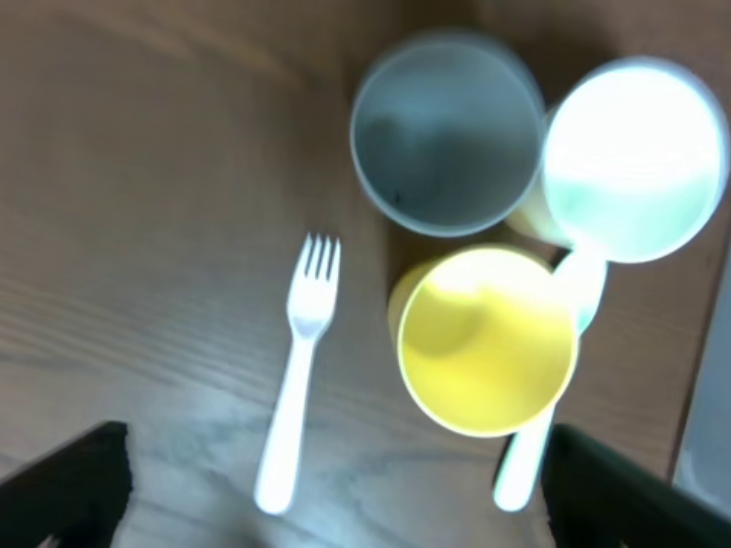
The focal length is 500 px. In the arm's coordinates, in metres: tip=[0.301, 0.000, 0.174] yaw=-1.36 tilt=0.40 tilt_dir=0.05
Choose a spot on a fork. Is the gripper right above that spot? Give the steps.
Fork: pixel (311, 305)
Where the gripper would land: (305, 315)
Gap right in the image ≈ 0.003 m
Gap up in the image ≈ 0.005 m
Image right, in the arm's axes = (cos(yaw), sin(yaw)) = (cos(-1.36), sin(-1.36)) = (0.209, -0.978)
Image up, in the arm's axes = (-sin(yaw), cos(yaw)) = (0.978, 0.209)
Move = gap right × image right + gap up × image up = 0.003 × (0.209, -0.978) + 0.005 × (0.978, 0.209) = (0.006, -0.002) m
Goal = tip + move = (0.301, 0.000) + (0.006, -0.002) = (0.307, -0.002) m
Distance to move = √(0.006² + (-0.002)²) = 0.006 m
Lined up (within 0.02 m)? 0.006 < 0.02, so yes
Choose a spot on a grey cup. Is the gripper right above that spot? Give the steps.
Grey cup: pixel (445, 124)
Where the gripper would land: (305, 315)
Gap right in the image ≈ 0.071 m
Gap up in the image ≈ 0.103 m
Image right, in the arm's axes = (cos(yaw), sin(yaw)) = (cos(-1.36), sin(-1.36)) = (0.209, -0.978)
Image up, in the arm's axes = (-sin(yaw), cos(yaw)) = (0.978, 0.209)
Move = gap right × image right + gap up × image up = 0.071 × (0.209, -0.978) + 0.103 × (0.978, 0.209) = (0.116, -0.048) m
Goal = tip + move = (0.301, 0.000) + (0.116, -0.048) = (0.417, -0.048) m
Distance to move = √(0.116² + (-0.048)²) = 0.126 m
Lined up (within 0.02 m)? 0.126 ≥ 0.02, so no
